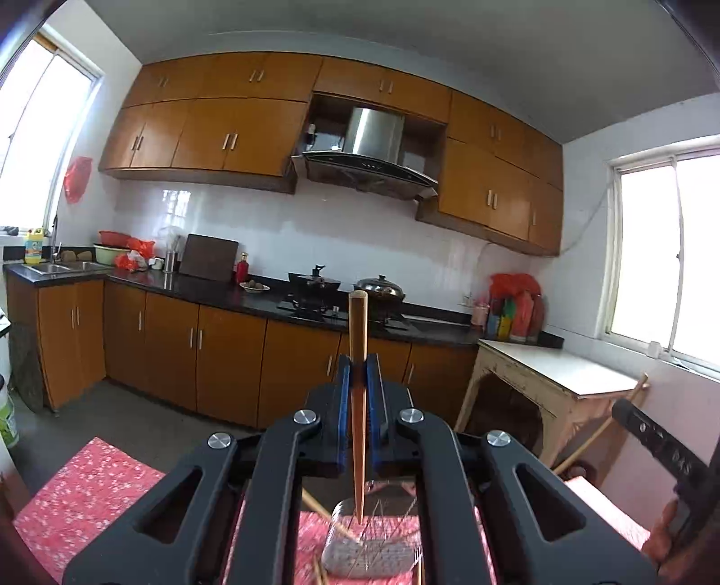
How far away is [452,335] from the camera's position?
158.0 centimetres

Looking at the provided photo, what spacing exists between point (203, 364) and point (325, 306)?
0.769m

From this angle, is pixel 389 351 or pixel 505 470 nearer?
pixel 505 470

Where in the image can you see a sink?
[59,268]

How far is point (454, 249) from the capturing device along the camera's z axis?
1.983m

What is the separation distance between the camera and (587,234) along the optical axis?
143.5 centimetres

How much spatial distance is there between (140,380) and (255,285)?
1014 mm

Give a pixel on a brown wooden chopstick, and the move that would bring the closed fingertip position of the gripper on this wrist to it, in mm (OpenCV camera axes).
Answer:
(358, 324), offset (0, -22, -20)

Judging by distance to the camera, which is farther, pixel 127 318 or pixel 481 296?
pixel 481 296

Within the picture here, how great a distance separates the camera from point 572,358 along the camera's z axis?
1.256m

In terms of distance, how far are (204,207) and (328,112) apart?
111.4cm

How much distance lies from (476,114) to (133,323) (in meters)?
2.578

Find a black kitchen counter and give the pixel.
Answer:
[216, 288]

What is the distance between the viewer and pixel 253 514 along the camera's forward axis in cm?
4.1

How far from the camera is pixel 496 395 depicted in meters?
1.477

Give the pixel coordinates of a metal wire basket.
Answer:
[369,558]

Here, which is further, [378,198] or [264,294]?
[378,198]

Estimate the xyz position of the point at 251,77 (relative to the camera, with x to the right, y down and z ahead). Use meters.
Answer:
(-0.707, -1.416, 1.316)

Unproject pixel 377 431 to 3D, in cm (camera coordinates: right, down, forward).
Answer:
(0.6, 4.1, 7.5)

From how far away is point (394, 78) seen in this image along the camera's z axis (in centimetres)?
143.4

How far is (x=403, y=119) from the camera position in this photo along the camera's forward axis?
5.076 feet

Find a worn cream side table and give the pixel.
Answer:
(554, 369)
